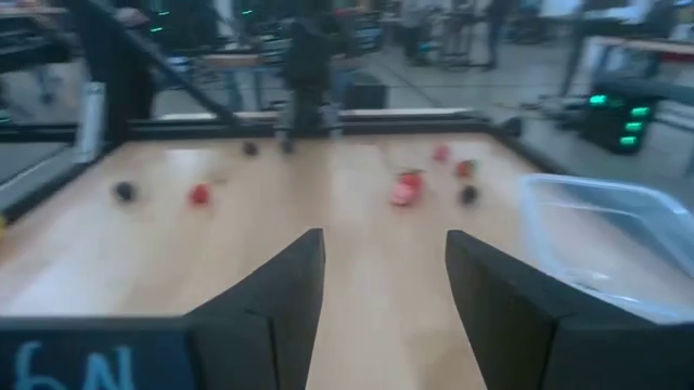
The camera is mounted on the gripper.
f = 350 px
In this picture, how far from the camera is the spot at pixel (320, 100)? Measure in feet.
Answer:
about 2.2 ft
Give me the depth of the spot at pixel (477, 42). Measure in feet.
Answer:
about 13.5 ft
How far is the spot at pixel (195, 209) from me, looking through this camera? Measure in feet.
Answer:
about 1.4 ft
The spot at pixel (454, 61) or the spot at pixel (631, 101): which one is farther away from the camera?
Answer:
the spot at pixel (454, 61)
